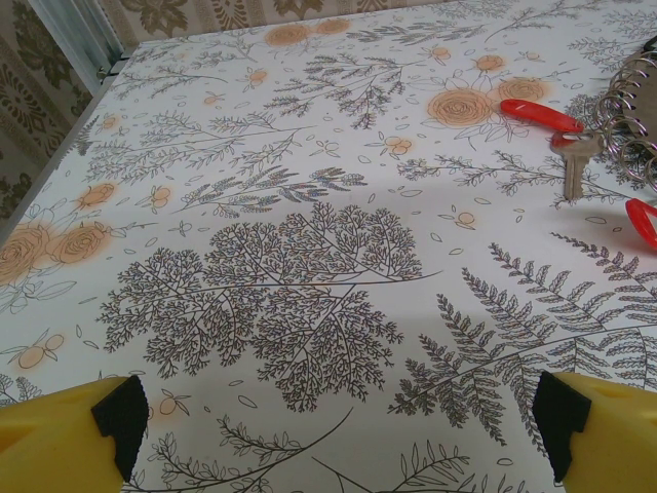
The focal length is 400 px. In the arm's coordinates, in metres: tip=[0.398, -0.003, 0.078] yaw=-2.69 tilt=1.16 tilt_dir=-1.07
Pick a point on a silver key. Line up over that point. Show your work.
Silver key: pixel (572, 158)
Going straight down, the gripper lands at: (361, 456)
Error right in the image ≈ 0.121 m
Error up in the image ≈ 0.138 m
Image right, in the arm's axes = (cos(yaw), sin(yaw)) = (cos(-2.69), sin(-2.69)) = (-0.900, -0.436)
Image up, in the arm's axes = (-sin(yaw), cos(yaw)) = (0.436, -0.900)
Move = error right × image right + error up × image up = 0.121 × (-0.900, -0.436) + 0.138 × (0.436, -0.900) = (-0.049, -0.177) m
Target = tip + move = (0.398, -0.003) + (-0.049, -0.177) = (0.349, -0.180) m
Distance to move = √((-0.049)² + (-0.177)²) = 0.184 m
Lined up to begin with (within 0.02 m)? 0.184 ≥ 0.02, so no
